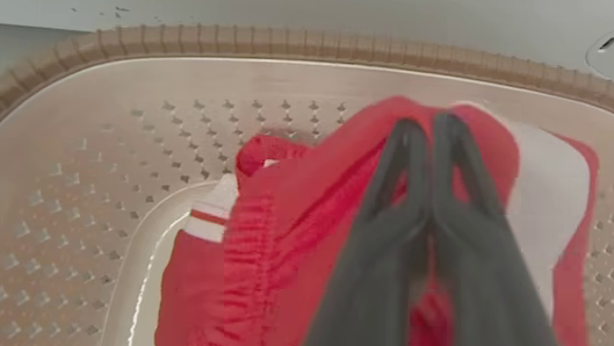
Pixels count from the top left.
In terms of distance from the camera, does the point at (468,62) exceed the point at (200,19)? no
Between the point at (65,188) and the point at (110,237), which is at greater depth? the point at (110,237)
Distance of the point at (228,88) from the lens? (Unit: cm) 27.6 cm
From where this photo was taken, how far away is the point at (418,87)? (Unit: cm) 25.3 cm
How far do you reckon the point at (110,237) is from the point at (418,87)? (Unit: cm) 17.6 cm
Estimate how far from the lens the point at (113,86) is. (Unit: cm) 26.3 cm
